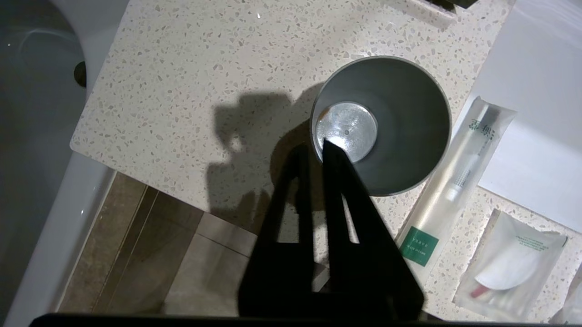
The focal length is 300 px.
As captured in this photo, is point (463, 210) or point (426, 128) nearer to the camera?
point (426, 128)

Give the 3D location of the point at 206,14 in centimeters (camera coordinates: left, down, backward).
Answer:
(7.6, -13.9, -26.4)

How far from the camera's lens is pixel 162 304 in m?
1.229

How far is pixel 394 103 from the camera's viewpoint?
0.207 metres

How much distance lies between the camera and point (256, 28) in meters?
0.264

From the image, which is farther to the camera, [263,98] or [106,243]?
[106,243]

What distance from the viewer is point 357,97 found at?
0.244 meters

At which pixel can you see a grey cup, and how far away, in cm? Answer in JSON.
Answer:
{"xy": [400, 136], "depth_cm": 21.9}

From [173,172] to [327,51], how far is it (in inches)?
7.05

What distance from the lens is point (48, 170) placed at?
2.990ft

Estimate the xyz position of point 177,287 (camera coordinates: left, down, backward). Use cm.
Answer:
(47.1, 49.2, -121.8)

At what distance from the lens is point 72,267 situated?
546 mm

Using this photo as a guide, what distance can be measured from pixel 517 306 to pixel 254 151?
28.6 centimetres

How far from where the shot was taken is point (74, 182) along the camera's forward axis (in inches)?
20.08

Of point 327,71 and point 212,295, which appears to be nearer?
point 327,71

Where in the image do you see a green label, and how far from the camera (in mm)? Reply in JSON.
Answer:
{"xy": [419, 246], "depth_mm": 265}

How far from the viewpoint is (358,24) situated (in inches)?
10.31

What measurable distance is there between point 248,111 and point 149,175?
0.110 meters

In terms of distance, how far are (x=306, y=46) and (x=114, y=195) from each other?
1.513 feet
